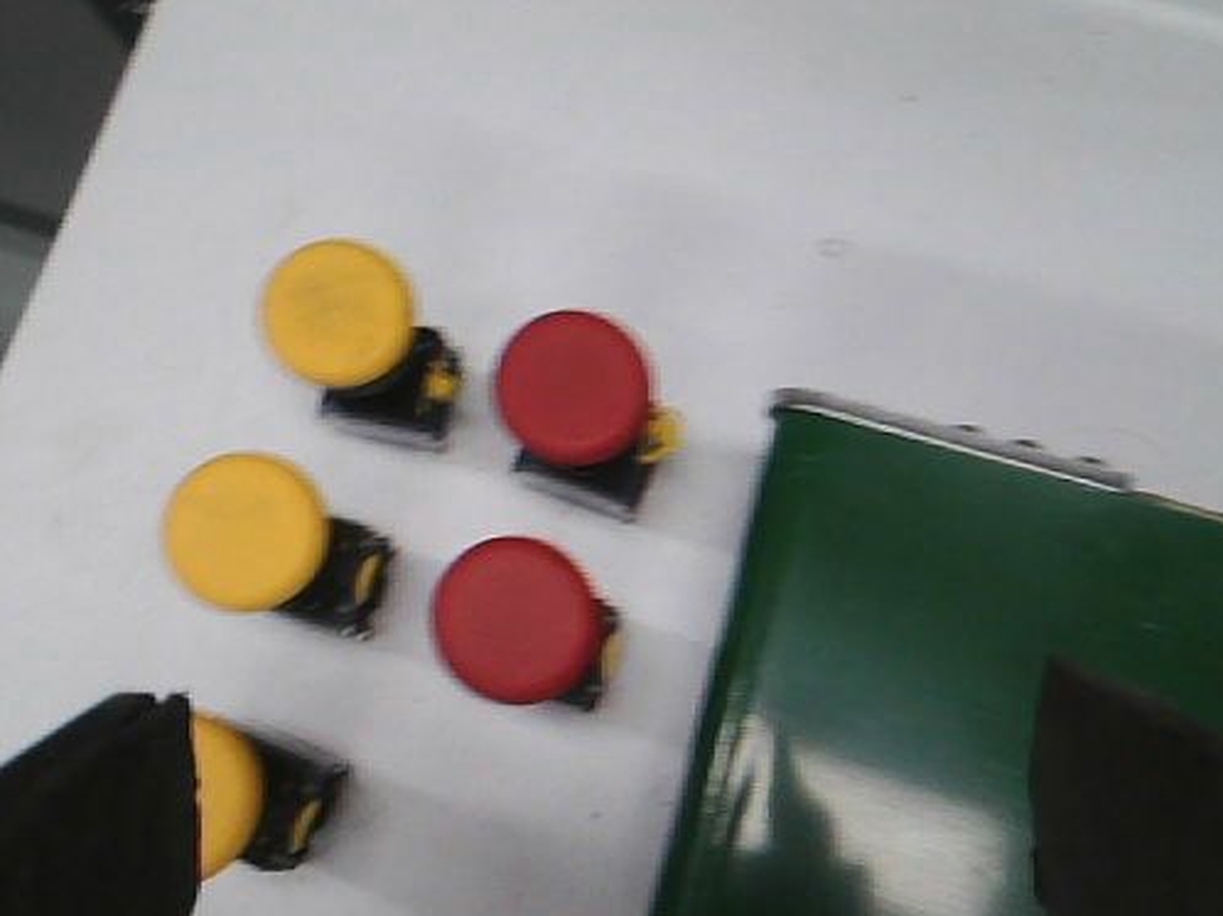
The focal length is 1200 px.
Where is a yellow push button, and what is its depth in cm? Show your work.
Pixel: (229, 769)
Endpoints: (226, 726), (234, 858)
Span in the image = sqrt((234 - 226)^2 + (858 - 726)^2) = 132 px
True span ≈ 2.8 cm
Depth = focal length * true span / span in the image = 1200 * 2.8 / 132 = 25.5 cm
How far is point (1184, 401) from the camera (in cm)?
34.7
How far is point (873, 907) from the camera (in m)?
0.254
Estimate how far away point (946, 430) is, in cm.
27.6
